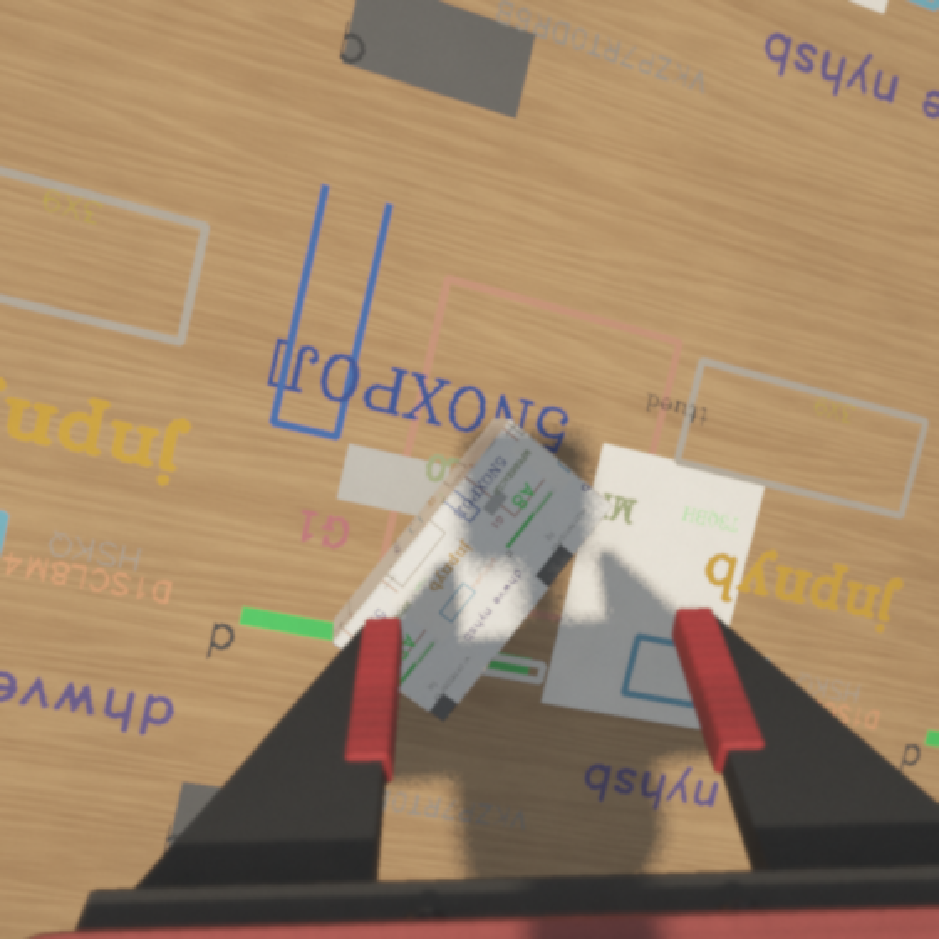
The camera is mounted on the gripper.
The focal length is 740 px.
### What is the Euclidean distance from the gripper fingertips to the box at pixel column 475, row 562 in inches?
4.7

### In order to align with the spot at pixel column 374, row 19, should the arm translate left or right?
left

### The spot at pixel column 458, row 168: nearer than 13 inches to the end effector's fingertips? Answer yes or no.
yes

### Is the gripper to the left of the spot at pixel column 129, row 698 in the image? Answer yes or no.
no

